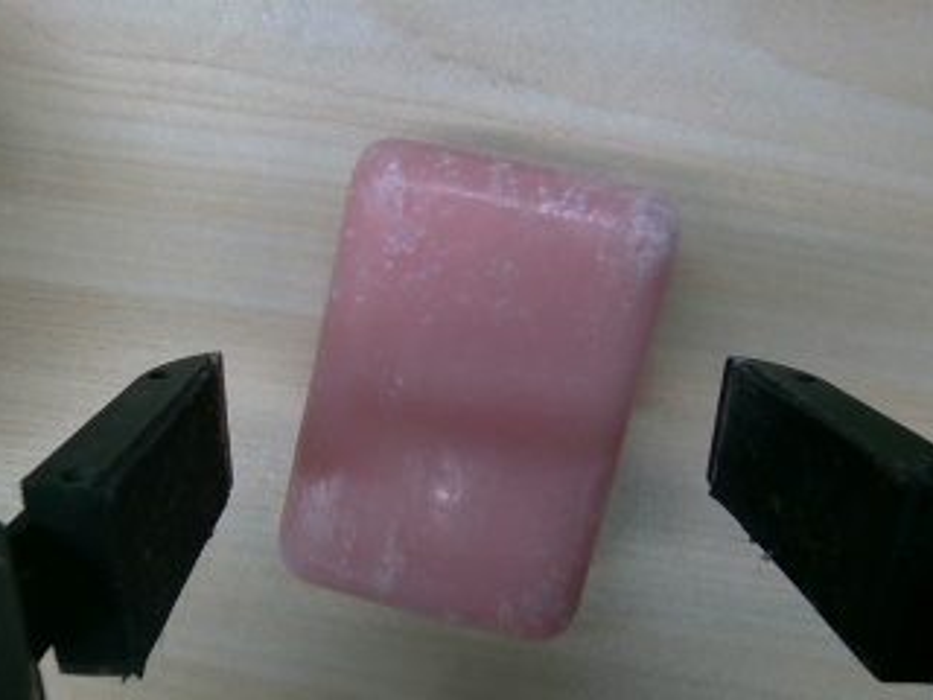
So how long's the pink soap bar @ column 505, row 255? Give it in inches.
~2.4 inches
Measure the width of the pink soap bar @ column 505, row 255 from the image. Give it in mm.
~40 millimeters
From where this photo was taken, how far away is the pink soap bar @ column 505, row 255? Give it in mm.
~79 millimeters
